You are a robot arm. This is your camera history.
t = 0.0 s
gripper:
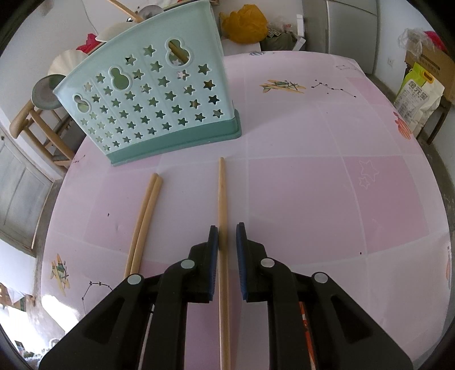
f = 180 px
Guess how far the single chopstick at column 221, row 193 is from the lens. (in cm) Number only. 15
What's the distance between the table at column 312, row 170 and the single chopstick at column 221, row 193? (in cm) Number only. 8
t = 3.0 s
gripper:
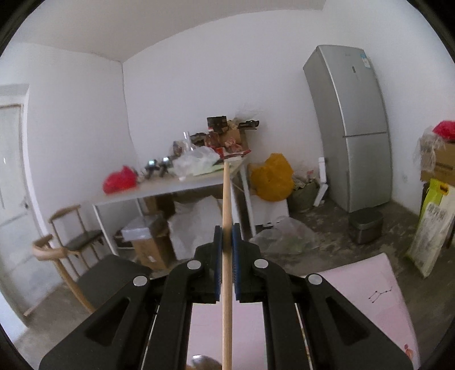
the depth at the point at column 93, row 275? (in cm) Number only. 60
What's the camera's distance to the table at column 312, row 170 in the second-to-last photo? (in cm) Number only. 14
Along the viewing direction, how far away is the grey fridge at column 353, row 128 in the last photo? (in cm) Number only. 114
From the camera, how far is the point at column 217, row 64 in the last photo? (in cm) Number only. 174
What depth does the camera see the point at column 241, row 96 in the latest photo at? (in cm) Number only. 179
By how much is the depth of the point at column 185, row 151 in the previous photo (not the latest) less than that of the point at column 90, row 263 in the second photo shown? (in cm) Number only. 105
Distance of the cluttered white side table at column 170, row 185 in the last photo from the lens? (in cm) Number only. 85
